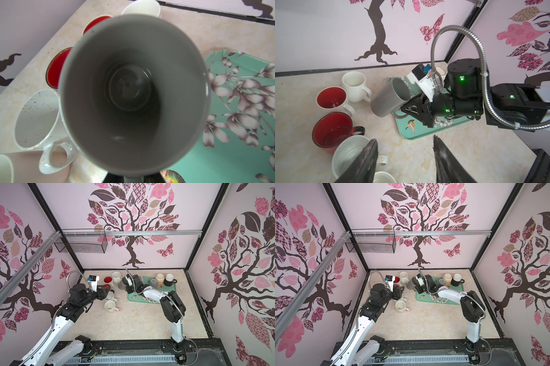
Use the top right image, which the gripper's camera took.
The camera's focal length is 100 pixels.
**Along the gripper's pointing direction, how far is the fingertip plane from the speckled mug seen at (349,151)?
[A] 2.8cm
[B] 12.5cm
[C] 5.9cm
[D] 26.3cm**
[B]

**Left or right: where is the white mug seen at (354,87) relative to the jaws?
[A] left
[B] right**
[A]

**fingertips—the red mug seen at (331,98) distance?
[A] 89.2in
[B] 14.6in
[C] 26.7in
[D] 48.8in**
[B]

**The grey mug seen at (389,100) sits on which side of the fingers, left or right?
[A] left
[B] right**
[A]

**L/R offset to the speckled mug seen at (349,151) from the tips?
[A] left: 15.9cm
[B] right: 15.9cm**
[A]

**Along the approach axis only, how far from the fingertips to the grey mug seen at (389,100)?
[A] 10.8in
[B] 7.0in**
[B]

